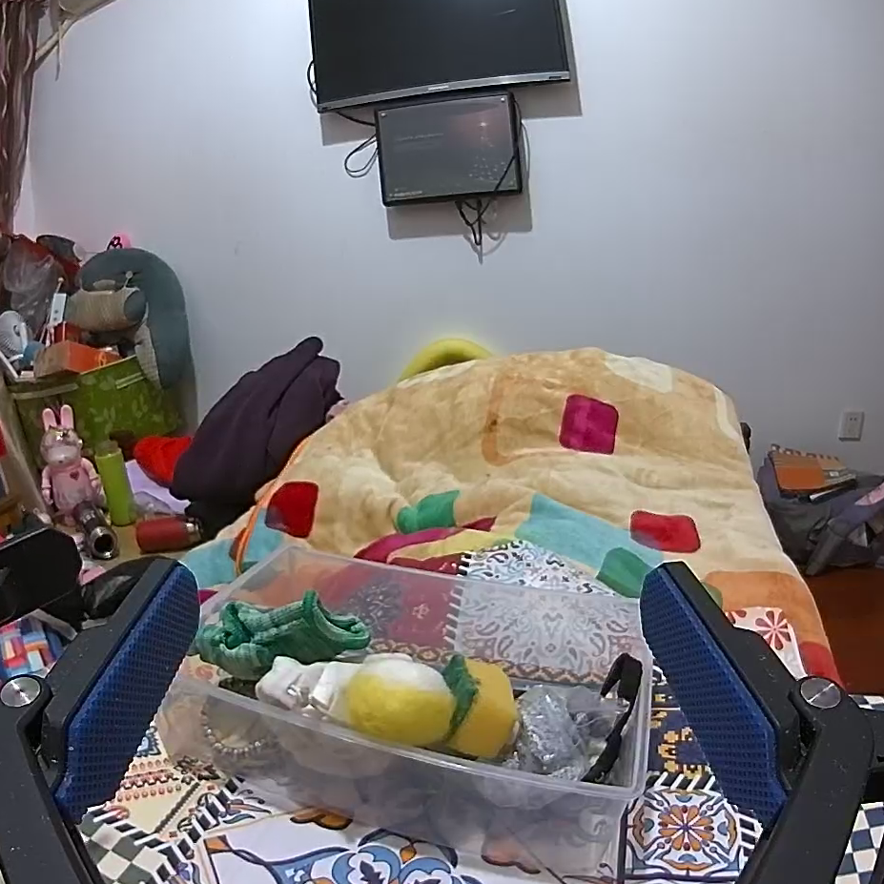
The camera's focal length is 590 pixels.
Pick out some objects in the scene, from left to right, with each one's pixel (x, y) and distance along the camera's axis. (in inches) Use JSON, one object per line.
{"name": "pink bunny toy", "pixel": [69, 479], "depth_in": 43.7}
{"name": "green bottle", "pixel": [109, 462], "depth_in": 43.8}
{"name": "green scrunchie", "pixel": [245, 641], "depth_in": 11.0}
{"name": "dark purple jacket", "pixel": [249, 435], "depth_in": 39.5}
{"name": "yellow plush toy", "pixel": [396, 698], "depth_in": 8.8}
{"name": "clear plastic bin", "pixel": [559, 637], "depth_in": 16.1}
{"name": "patterned blanket", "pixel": [617, 467], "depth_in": 30.7}

